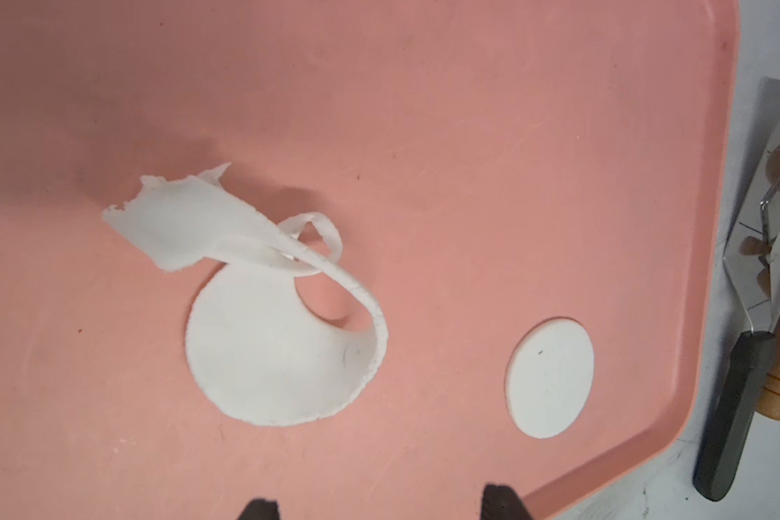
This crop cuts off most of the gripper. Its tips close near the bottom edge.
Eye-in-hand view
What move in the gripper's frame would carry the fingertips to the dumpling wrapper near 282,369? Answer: left: 27 mm, then down: 35 mm, then forward: 81 mm
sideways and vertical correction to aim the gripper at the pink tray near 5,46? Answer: left: 96 mm, then up: 75 mm
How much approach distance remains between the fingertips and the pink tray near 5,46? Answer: 78 mm
